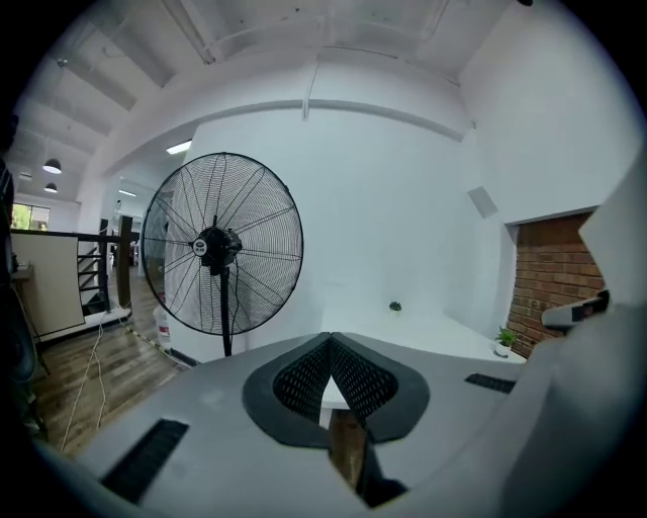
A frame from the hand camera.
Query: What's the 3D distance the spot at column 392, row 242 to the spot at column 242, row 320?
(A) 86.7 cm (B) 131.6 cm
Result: (A) 86.7 cm
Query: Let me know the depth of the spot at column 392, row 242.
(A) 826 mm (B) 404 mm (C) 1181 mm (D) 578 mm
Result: (A) 826 mm
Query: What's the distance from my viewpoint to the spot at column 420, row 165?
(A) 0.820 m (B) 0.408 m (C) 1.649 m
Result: (A) 0.820 m
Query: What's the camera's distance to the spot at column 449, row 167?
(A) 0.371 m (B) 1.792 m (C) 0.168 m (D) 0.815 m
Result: (D) 0.815 m
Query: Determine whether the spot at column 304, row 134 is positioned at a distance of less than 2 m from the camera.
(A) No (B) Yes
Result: (B) Yes
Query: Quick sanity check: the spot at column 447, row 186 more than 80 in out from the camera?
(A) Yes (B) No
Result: (B) No
